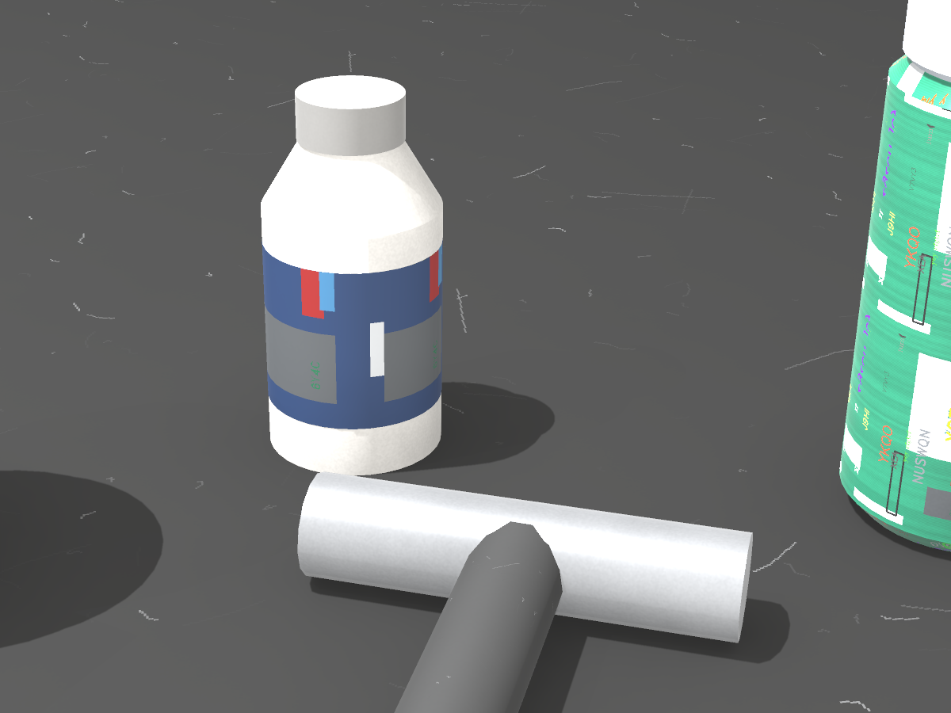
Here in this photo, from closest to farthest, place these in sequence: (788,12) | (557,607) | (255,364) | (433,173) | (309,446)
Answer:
(557,607), (309,446), (255,364), (433,173), (788,12)

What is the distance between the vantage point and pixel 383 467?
498 mm

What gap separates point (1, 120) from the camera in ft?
2.536

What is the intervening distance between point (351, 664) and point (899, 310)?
163mm

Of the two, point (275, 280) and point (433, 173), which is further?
point (433, 173)

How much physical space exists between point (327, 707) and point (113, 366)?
0.627 ft

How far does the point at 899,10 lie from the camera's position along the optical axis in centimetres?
96.4

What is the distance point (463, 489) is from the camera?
1.614ft

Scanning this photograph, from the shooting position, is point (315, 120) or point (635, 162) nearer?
point (315, 120)

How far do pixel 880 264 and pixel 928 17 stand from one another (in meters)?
0.065

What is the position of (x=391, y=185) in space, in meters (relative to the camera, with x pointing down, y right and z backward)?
(-0.046, -0.023, -0.470)

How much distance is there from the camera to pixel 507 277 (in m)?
0.626

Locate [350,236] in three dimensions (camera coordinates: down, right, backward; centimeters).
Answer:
(-3.2, -3.3, -46.6)

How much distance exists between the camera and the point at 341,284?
1.547 feet

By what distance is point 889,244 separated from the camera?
0.443 metres

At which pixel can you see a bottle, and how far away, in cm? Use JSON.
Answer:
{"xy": [353, 285], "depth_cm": 47.2}

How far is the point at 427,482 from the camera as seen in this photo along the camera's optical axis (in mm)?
495
